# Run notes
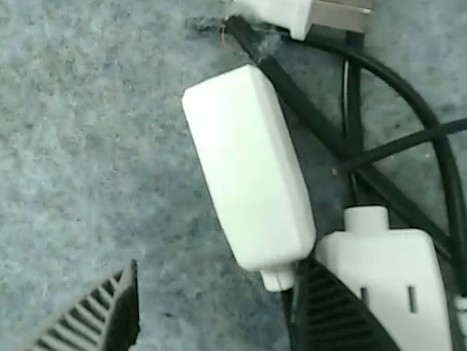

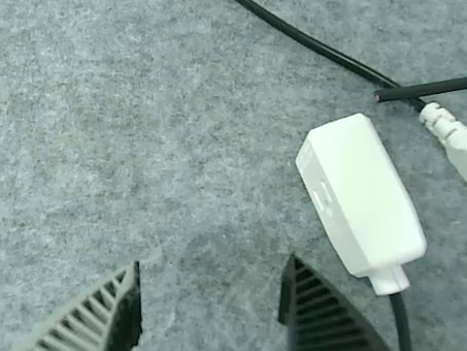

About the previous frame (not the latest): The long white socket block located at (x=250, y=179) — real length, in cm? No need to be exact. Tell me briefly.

My estimate is 6 cm.

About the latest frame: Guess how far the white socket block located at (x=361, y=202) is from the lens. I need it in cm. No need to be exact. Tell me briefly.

Looks like 14 cm.

